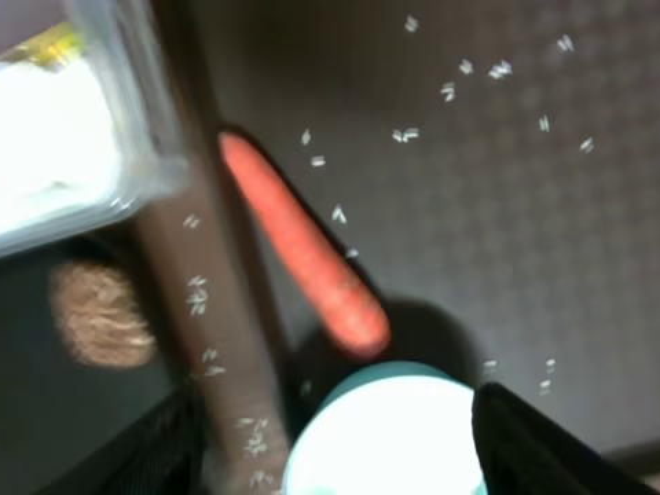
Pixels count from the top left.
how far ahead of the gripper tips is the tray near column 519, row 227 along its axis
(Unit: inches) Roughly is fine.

Something like 6 inches.

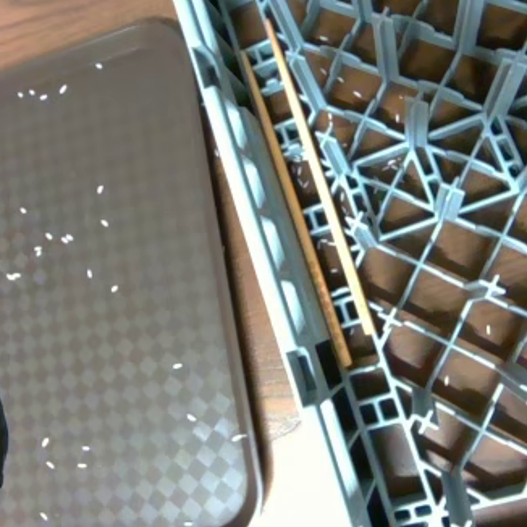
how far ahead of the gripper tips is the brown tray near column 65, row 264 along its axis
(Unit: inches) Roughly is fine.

Something like 12 inches.

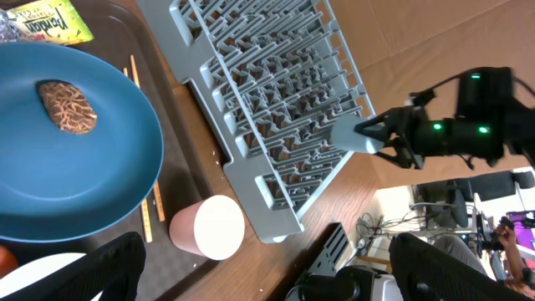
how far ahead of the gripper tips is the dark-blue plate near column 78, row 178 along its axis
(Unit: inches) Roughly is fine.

Something like 8 inches.

